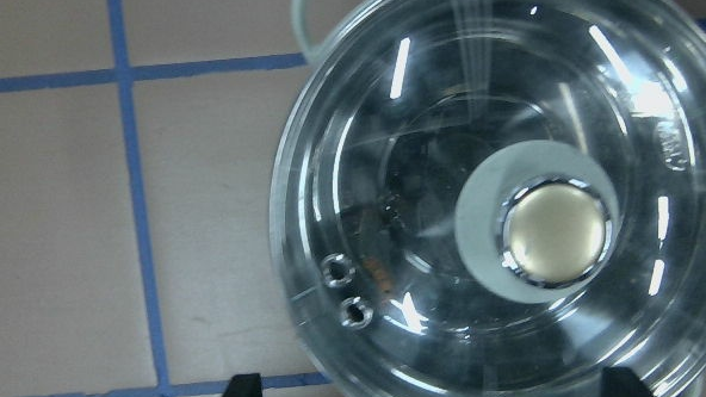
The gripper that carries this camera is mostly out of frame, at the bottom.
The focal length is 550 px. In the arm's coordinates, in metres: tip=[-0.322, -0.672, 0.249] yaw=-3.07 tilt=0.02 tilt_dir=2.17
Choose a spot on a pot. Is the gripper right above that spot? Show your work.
Pot: at (515, 196)
Going straight down, the gripper lands at: (402, 238)
Error right in the image ≈ 0.040 m
Error up in the image ≈ 0.046 m
Image right, in the arm's axes = (cos(yaw), sin(yaw)) = (cos(-3.07), sin(-3.07)) = (-0.997, -0.072)
Image up, in the arm's axes = (-sin(yaw), cos(yaw)) = (0.072, -0.997)
Move = error right · image right + error up · image up = 0.040 · (-0.997, -0.072) + 0.046 · (0.072, -0.997) = (-0.037, -0.049) m
New position = tip + move = (-0.322, -0.672) + (-0.037, -0.049) = (-0.359, -0.721) m
Distance to move = √((-0.037)² + (-0.049)²) = 0.061 m
Lined up (within 0.02 m)? 0.061 ≥ 0.02, so no
